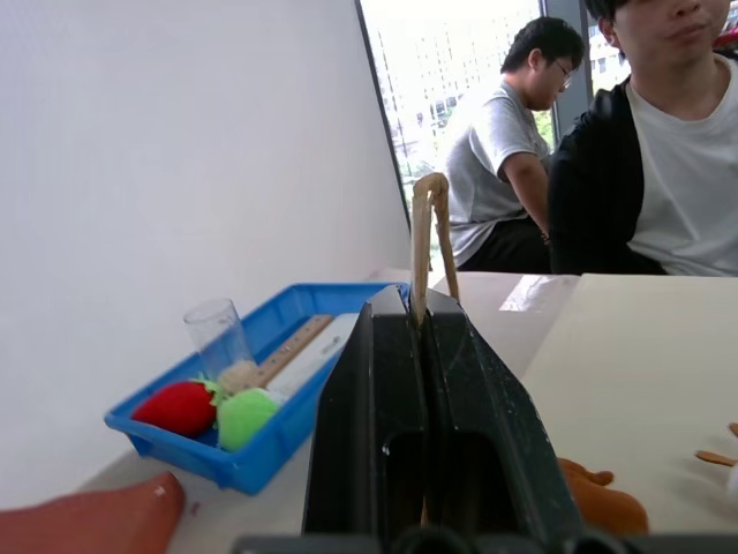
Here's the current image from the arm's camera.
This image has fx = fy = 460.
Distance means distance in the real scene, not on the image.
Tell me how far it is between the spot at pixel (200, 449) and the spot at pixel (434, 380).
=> 44.0 cm
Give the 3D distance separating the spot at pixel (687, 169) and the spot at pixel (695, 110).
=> 10.2 cm
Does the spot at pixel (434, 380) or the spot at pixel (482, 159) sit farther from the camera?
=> the spot at pixel (482, 159)
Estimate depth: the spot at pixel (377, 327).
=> 7.5 cm
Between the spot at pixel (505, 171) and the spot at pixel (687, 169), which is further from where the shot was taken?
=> the spot at pixel (505, 171)
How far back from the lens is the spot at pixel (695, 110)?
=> 79.9 cm
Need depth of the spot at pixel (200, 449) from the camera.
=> 44.1 cm
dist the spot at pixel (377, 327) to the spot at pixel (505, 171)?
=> 124.1 cm
